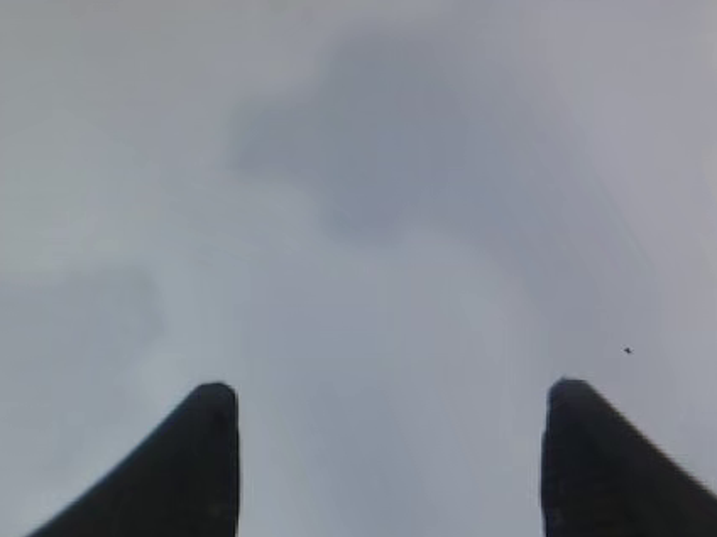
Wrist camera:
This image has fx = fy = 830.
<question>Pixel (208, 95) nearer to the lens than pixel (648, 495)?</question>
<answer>No.</answer>
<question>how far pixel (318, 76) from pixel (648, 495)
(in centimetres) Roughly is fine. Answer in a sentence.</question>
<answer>Measured in 3D, the distance from pixel (318, 76) to pixel (648, 495) is 18 centimeters.</answer>
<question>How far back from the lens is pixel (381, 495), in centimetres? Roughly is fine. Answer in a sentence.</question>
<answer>Measured from the camera, pixel (381, 495) is 24 centimeters away.</answer>
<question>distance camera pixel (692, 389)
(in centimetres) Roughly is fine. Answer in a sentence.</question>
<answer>The camera's distance to pixel (692, 389) comes out to 25 centimeters.</answer>
